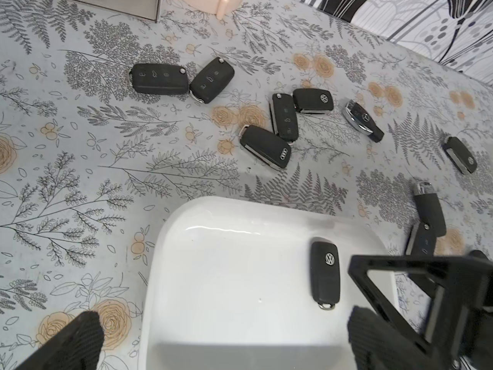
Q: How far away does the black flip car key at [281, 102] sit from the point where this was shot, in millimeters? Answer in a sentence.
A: The estimated depth of the black flip car key at [281, 102] from the camera is 353 millimeters.
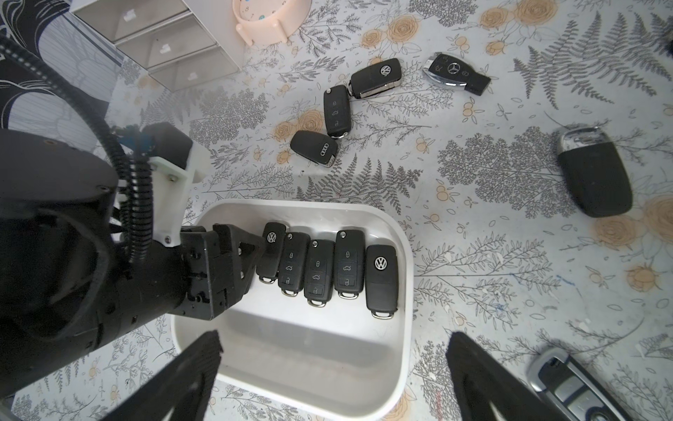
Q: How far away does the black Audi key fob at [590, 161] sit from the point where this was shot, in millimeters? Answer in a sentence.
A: The estimated depth of the black Audi key fob at [590, 161] from the camera is 213 millimeters.
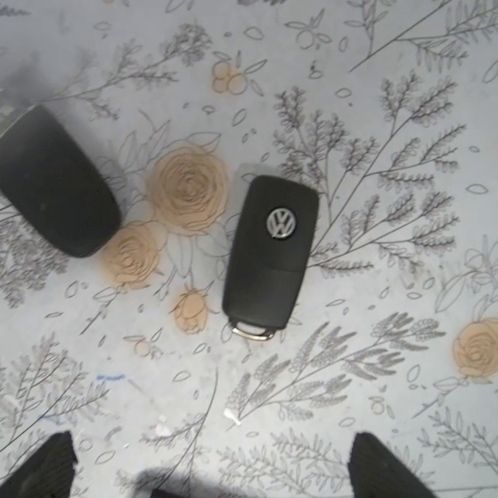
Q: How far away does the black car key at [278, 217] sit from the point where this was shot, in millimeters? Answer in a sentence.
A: The estimated depth of the black car key at [278, 217] from the camera is 150 millimeters.
